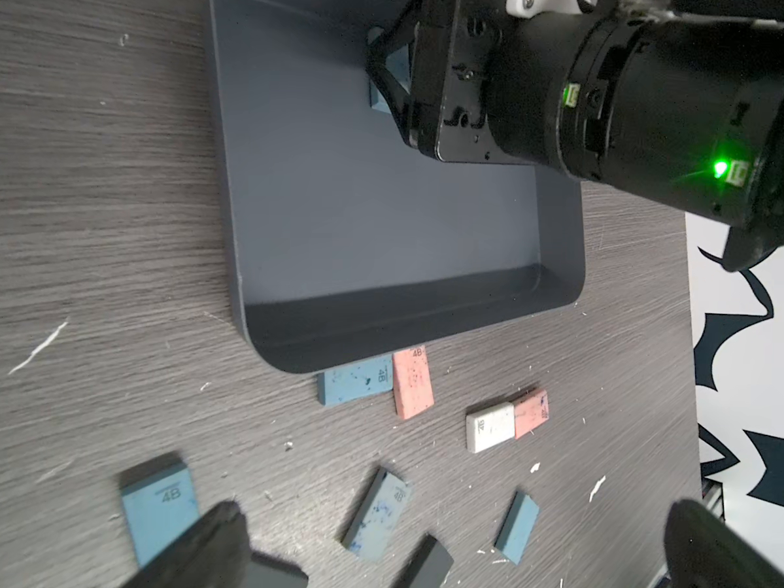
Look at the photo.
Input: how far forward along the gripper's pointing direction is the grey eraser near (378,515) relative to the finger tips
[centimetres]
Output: Roughly 11.2 centimetres ahead of the tips.
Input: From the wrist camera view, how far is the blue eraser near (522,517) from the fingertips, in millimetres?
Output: 298 millimetres, roughly.
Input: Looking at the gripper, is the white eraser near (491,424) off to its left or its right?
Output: The white eraser near (491,424)? right.
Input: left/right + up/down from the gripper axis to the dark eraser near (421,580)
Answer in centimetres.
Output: To center the dark eraser near (421,580) on the tool axis, the gripper moves 1.7 centimetres left and 20.1 centimetres down.
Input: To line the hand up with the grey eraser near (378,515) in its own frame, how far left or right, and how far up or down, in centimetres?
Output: The sideways and vertical offset from the gripper's axis to the grey eraser near (378,515) is 4.1 centimetres left and 14.6 centimetres down.
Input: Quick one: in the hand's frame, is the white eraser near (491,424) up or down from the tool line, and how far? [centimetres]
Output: Go 15.2 centimetres down.
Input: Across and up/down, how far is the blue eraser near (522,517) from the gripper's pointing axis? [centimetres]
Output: It's 6.1 centimetres right and 23.4 centimetres down in the gripper's frame.
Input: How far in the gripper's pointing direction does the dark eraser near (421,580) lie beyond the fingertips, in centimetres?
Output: Estimated 10.8 centimetres.
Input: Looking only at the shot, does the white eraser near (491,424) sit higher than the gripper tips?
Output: Yes.
